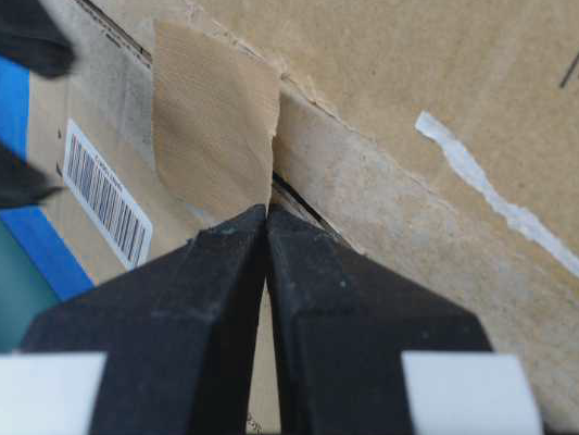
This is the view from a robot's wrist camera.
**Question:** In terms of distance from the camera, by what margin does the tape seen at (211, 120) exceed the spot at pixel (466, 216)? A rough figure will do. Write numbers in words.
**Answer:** four centimetres

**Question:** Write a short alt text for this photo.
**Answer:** Black gripper fingers meet at the edge of a brown paper-like flap on a worn cardboard surface.

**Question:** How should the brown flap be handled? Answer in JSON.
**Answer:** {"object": "brown flap", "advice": "pinch it by the edge and pull slowly so it doesn't tear"}

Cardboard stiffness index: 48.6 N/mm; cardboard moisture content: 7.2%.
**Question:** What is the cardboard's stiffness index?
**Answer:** The cardboard's stiffness index is 48.6 N/mm.

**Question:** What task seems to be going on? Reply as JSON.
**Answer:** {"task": "gripping or peeling a brown flap on cardboard"}

